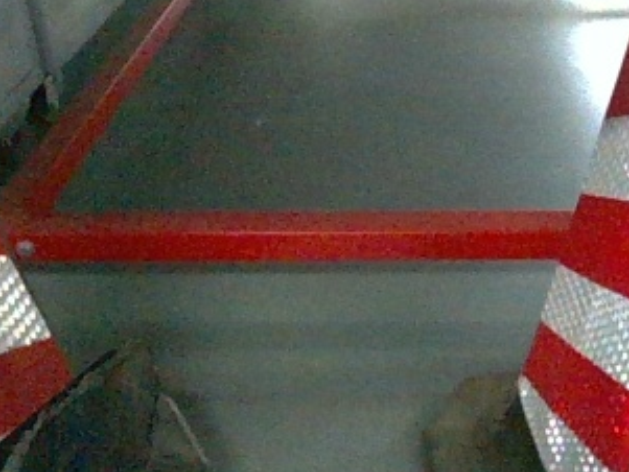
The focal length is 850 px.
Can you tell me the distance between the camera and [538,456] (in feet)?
2.41

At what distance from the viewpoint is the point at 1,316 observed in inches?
22.58

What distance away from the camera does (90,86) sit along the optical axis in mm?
1282

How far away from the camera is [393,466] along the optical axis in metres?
0.80

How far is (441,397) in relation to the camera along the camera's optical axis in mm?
867

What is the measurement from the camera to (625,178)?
52.1cm

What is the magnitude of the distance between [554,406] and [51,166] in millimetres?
673

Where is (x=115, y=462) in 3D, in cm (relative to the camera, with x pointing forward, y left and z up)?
(9.0, 2.0, -2.3)

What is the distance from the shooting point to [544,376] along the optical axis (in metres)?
0.67

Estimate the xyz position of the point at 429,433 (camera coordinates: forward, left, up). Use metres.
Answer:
(0.806, -0.110, -0.187)

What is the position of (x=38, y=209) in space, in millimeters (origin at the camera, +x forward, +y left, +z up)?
(986, 303, 31)

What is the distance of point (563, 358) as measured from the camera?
62.4cm

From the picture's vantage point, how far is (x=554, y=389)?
643 mm
